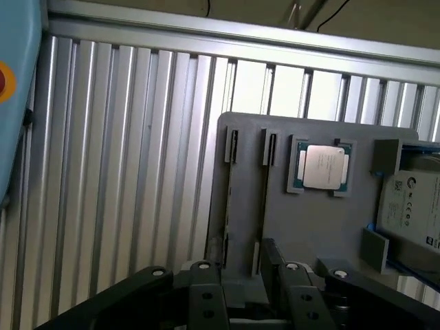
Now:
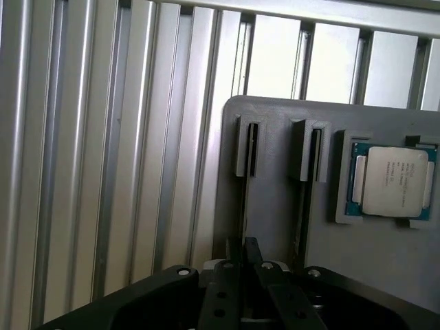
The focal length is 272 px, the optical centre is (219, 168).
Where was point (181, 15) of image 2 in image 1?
[190, 60]
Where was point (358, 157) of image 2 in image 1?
[301, 151]
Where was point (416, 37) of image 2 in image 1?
[340, 74]
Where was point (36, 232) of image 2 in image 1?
[95, 200]
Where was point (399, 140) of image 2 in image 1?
[327, 141]
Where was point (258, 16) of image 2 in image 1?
[239, 61]
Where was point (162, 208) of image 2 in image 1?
[177, 184]
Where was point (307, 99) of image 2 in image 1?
[270, 114]
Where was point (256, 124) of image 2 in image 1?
[236, 131]
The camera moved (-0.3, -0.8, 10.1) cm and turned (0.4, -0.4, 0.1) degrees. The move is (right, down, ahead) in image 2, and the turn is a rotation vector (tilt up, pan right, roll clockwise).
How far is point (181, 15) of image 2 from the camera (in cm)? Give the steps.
Same point in image 1: (190, 60)
Lens distortion: small
Corrected for the turn = (190, 60) rotated by (-0.4, 0.4, -0.1) degrees = (192, 62)
Disparity in y = 62 − 15 = 47 px
Pixels from centre = 62 − 168 = -106 px
Depth = (focal length × move down − pixels from centre × move ahead) ÷ disparity = (272 × (-0.8) − (-106) × 10.1) ÷ 47 = (-217.6 − (-1070.6)) ÷ 47 = 853 ÷ 47 = 18.1 cm
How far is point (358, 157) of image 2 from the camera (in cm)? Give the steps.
Same point in image 1: (301, 151)
Lens distortion: small
Corrected for the turn = (301, 151) rotated by (-0.4, 0.4, -0.1) degrees = (303, 153)
Disparity in x = 303 − 358 = -55 px
Pixels from centre = 303 − 219 = 84 px
Depth = (focal length × move right − pixels from centre × move ahead) ÷ disparity = (272 × (-0.3) − 84 × 10.1) ÷ (-55) = (-81.6 − 848.4) ÷ (-55) = -930 ÷ (-55) = 16.9 cm
